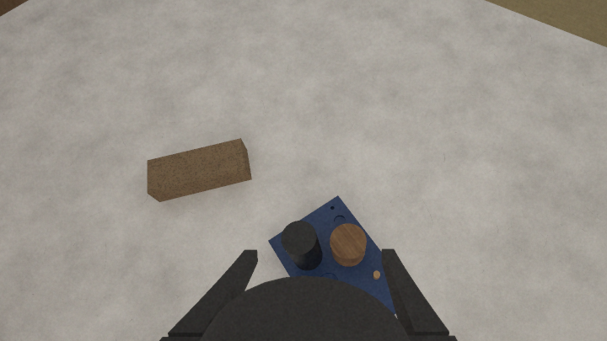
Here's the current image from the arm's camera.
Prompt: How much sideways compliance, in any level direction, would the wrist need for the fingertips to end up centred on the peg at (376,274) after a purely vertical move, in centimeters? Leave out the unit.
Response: 5

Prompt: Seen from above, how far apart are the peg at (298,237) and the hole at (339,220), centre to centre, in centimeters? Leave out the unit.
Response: 5

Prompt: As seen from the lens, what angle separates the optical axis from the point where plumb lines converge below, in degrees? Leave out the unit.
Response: 30

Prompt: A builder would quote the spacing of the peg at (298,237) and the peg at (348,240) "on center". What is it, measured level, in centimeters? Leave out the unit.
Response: 4

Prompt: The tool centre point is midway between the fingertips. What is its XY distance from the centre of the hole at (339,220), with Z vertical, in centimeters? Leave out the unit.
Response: 8

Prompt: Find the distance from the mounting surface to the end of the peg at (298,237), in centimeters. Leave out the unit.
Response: 6

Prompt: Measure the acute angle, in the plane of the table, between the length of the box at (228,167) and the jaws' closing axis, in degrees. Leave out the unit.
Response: 14

